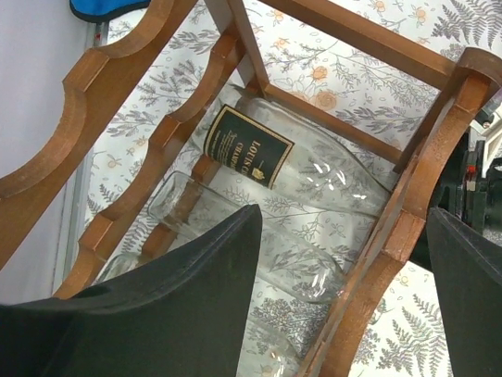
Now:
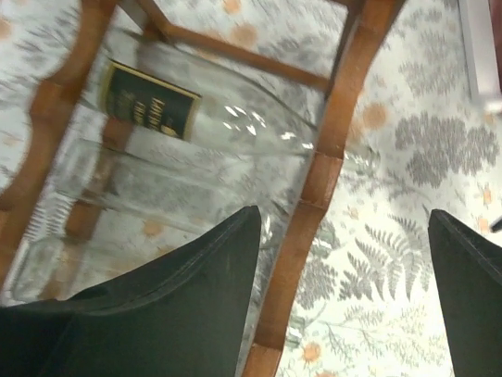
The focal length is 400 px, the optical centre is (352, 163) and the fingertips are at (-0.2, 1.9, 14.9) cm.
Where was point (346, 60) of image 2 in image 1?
[436, 134]
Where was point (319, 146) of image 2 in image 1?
[404, 205]
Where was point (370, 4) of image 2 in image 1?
[466, 89]
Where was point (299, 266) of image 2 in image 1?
[367, 315]
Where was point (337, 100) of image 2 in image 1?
[422, 167]
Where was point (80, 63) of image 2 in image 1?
[199, 106]
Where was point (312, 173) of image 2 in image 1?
[397, 227]
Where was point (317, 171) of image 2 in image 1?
[401, 226]
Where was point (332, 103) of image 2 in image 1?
[415, 169]
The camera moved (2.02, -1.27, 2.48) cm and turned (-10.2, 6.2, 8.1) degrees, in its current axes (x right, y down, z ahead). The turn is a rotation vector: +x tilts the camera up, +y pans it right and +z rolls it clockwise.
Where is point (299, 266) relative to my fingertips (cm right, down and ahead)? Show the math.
In image 1: (367, 315)
Lens distortion: small
Corrected for the turn = (367, 315) rotated by (10.2, -6.2, -8.1) degrees = (339, 238)
Parallax in x = 339 − 299 = 40 px
Pixels from centre = 339 − 352 = -13 px
Depth = (focal length × move right − pixels from centre × move ahead) ÷ parallax = (400 × 2.02 − (-13) × 2.48) ÷ 40 = (808 − (-32.24)) ÷ 40 = 840.24 ÷ 40 = 21.0 cm
Right of the camera = (x − centre x) × depth ÷ focal length = (299 − 352) × 21.0 ÷ 400 = -2.8 cm
Down from the camera = (y − centre y) × depth ÷ focal length = (266 − 163) × 21.0 ÷ 400 = 5.4 cm
From the fingertips = (right, down, depth) − fingertips = (-2.8, 5.4, 21.0) − (-0.2, 1.9, 14.9) = (-2.6, 3.5, 6.1) cm
Between the fingers? no
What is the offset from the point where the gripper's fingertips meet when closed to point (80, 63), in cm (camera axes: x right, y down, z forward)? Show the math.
In image 1: (199, 106)
Lens distortion: small
Corrected for the turn = (199, 106) rotated by (10.2, -6.2, -8.1) degrees = (127, 54)
Parallax in x = 127 − 80 = 47 px
Pixels from centre = 127 − 352 = -225 px
Depth = (focal length × move right − pixels from centre × move ahead) ÷ parallax = (400 × 2.02 − (-225) × 2.48) ÷ 47 = (808 − (-558)) ÷ 47 = 1366 ÷ 47 = 29.1 cm
Right of the camera ≈ -20.1 cm
Down from the camera ≈ -7.4 cm
From the fingertips = (right, down, depth) − fingertips = (-20.1, -7.4, 29.1) − (-0.2, 1.9, 14.9) = (-19.9, -9.3, 14.2) cm
Between the fingers? no
